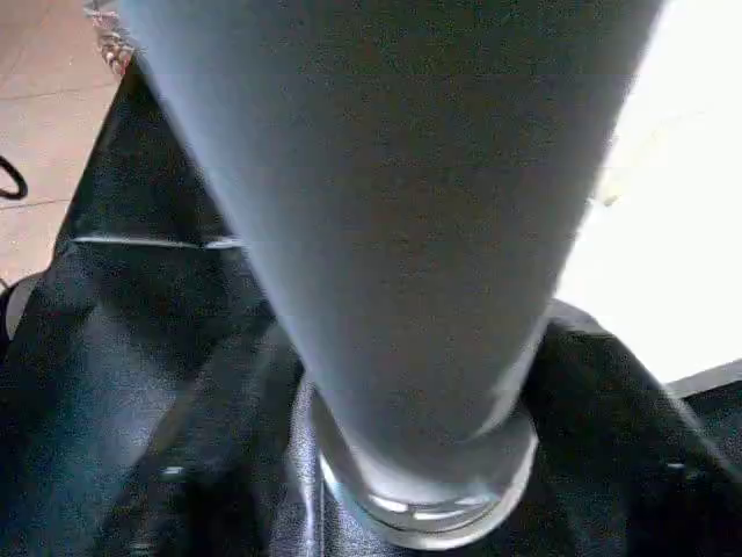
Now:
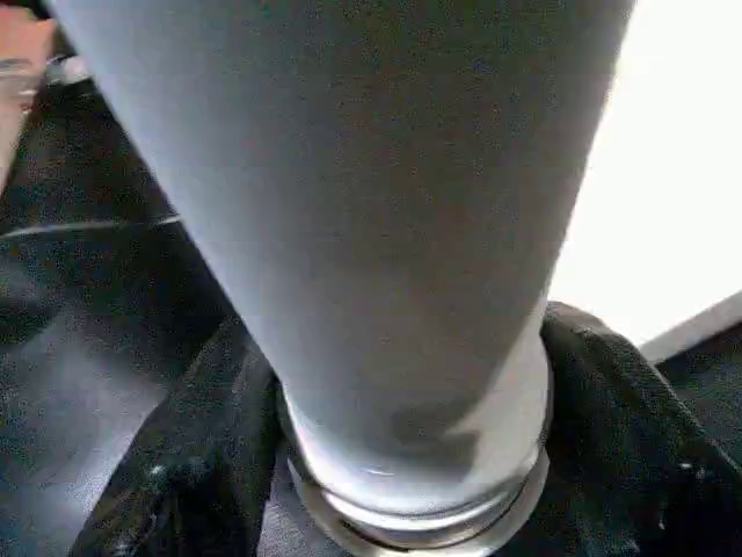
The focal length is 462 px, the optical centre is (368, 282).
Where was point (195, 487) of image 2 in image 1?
on the gripper
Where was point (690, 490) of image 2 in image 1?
on the gripper
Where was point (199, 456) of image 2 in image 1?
on the gripper
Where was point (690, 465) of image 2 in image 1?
on the gripper
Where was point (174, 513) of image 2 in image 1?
on the gripper
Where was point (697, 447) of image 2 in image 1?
on the gripper
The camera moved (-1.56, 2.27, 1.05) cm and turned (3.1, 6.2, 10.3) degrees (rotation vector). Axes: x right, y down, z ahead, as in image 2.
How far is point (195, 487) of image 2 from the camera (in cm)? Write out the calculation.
Same point in image 1: it moves with the camera, so can't triangulate
Depth ~ 6.2 cm
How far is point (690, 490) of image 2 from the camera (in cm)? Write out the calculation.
Same point in image 1: it moves with the camera, so can't triangulate
Depth ~ 6.0 cm
